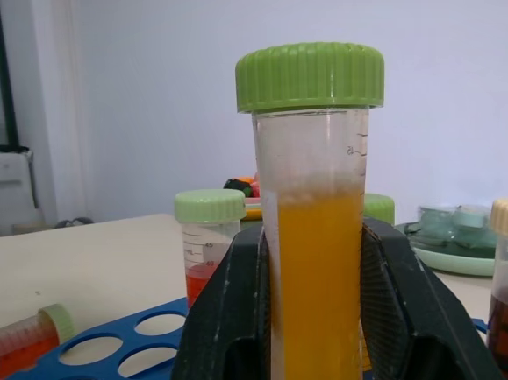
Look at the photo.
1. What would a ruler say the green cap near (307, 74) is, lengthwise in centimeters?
3 cm
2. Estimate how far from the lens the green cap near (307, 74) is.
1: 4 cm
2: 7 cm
2
